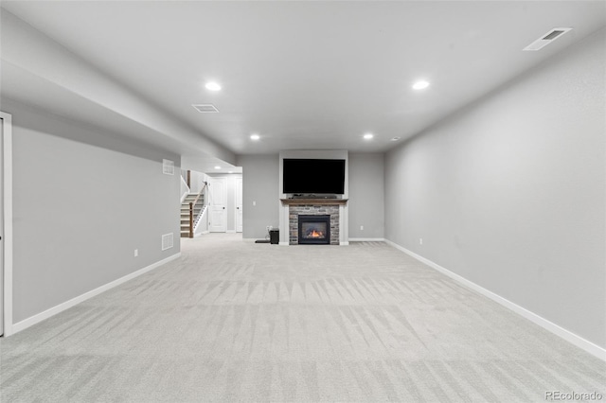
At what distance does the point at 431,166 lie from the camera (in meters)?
4.90

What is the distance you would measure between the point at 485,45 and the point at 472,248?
2.61 meters

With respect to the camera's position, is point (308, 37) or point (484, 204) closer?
point (308, 37)

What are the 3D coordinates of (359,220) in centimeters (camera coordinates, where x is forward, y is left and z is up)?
(798, -175, -60)

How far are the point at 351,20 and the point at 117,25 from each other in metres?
1.80

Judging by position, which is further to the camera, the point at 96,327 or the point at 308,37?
the point at 96,327

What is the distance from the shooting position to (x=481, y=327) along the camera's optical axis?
2557 mm

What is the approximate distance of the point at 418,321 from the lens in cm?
269

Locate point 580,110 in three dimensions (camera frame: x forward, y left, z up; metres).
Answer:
(2.23, -2.41, 0.79)

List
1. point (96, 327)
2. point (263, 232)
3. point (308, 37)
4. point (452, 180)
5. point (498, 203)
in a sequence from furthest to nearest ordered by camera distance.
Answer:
point (263, 232)
point (452, 180)
point (498, 203)
point (96, 327)
point (308, 37)

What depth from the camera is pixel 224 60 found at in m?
2.48

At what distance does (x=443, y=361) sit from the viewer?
203 centimetres

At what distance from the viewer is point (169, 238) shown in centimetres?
544

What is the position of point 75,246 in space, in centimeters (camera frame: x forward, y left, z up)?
(320, 284, -56)

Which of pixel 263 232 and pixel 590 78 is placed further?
pixel 263 232

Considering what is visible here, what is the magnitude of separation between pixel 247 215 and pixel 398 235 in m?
4.49

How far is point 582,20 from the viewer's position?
1.95m

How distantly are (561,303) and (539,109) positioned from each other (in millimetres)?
1897

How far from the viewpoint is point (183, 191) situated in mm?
10719

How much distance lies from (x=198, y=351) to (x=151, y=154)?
3.92 m

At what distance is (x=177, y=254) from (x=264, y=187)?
327cm

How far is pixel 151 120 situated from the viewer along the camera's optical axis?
3.55m

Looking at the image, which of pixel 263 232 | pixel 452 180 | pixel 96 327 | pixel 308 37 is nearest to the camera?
pixel 308 37
